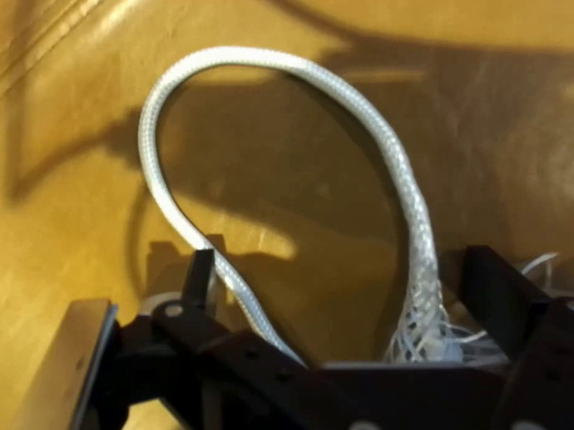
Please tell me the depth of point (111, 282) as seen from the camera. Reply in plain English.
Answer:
Point (111, 282) appears at a camera distance of 17.7 centimeters.
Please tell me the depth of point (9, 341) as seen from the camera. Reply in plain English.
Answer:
Point (9, 341) appears at a camera distance of 17.2 centimeters.
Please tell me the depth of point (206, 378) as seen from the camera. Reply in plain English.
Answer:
Point (206, 378) appears at a camera distance of 9.4 centimeters.
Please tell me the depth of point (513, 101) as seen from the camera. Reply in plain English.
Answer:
Point (513, 101) appears at a camera distance of 16.8 centimeters.
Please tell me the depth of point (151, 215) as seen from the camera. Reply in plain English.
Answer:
Point (151, 215) appears at a camera distance of 17.7 centimeters.
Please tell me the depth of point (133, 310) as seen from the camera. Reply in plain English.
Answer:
Point (133, 310) appears at a camera distance of 17.7 centimeters.
